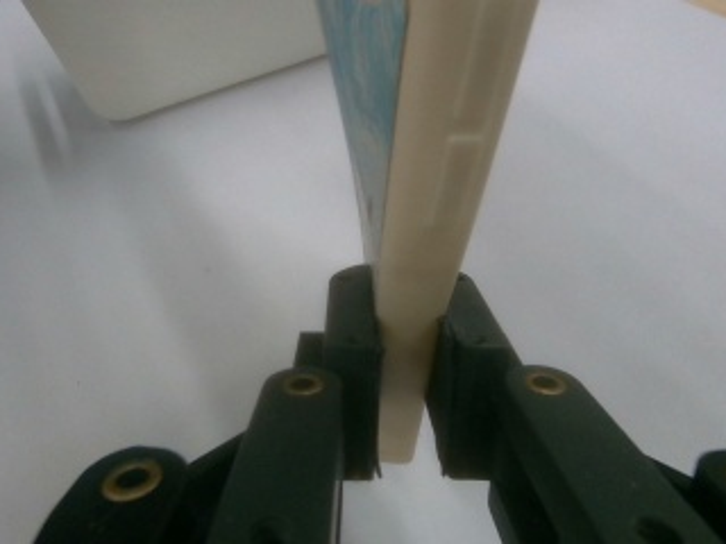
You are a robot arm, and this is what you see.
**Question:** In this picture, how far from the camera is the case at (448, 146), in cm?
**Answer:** About 6.3 cm.

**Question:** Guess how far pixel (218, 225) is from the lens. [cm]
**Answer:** Somewhere near 22.9 cm.

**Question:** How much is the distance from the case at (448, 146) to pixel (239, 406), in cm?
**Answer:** The distance is about 14.1 cm.

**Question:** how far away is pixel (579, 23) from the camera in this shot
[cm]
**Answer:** About 32.1 cm from the camera.

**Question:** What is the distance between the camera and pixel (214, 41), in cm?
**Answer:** 26.5 cm from the camera.

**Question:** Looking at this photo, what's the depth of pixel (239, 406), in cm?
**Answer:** Close to 17.6 cm.

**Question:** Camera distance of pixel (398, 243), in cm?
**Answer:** Maybe 7.4 cm.

